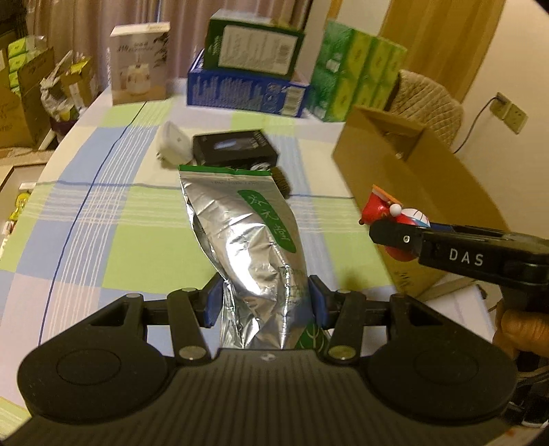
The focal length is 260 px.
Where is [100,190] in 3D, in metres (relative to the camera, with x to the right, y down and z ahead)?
(-0.257, -0.041, 0.332)

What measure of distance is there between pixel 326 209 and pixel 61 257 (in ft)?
1.31

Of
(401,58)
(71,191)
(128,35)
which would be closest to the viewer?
(71,191)

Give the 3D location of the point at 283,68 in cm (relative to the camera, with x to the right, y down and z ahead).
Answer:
(3.6, -32.6, 49.3)

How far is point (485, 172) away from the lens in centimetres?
70.0

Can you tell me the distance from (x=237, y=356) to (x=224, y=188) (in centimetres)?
11.7

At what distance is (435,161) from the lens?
459 mm

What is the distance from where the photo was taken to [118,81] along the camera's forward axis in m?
0.45

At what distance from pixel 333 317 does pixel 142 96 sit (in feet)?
2.00

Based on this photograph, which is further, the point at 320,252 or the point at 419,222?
the point at 320,252

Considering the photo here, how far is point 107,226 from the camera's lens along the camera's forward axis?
298 mm

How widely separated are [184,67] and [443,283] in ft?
5.22

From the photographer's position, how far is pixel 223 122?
51.1 centimetres

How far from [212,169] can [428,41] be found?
2.934 feet

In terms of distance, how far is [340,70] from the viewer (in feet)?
1.68

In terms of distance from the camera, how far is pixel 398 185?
1.040 ft

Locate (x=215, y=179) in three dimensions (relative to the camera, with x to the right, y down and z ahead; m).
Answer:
(-0.034, -0.025, 0.166)

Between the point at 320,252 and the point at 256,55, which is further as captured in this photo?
the point at 256,55

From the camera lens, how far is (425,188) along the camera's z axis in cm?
49.5

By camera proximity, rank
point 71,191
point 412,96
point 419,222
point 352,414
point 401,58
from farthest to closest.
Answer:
point 412,96 > point 401,58 > point 71,191 > point 419,222 > point 352,414

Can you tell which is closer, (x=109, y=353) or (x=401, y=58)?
(x=109, y=353)

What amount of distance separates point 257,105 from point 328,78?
0.19m

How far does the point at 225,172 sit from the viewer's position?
174 millimetres
